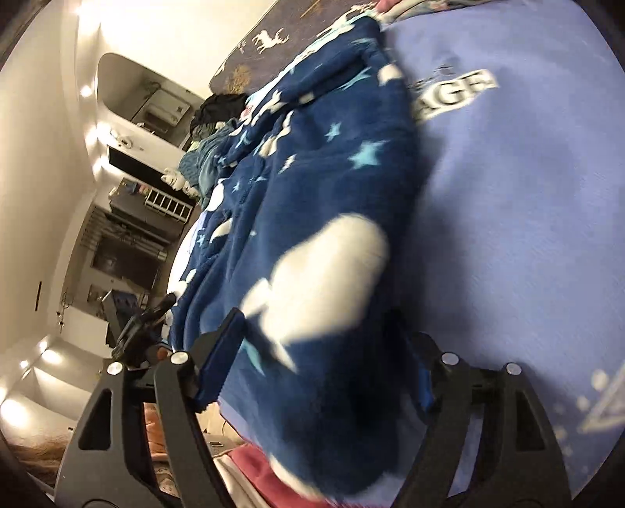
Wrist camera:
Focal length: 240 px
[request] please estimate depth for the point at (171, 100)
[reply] 3.04 meters
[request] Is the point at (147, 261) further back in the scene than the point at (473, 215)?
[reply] Yes
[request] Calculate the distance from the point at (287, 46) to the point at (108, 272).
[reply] 5.41 meters
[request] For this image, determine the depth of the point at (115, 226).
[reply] 3.85 meters
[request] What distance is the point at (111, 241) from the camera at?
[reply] 3.82 meters
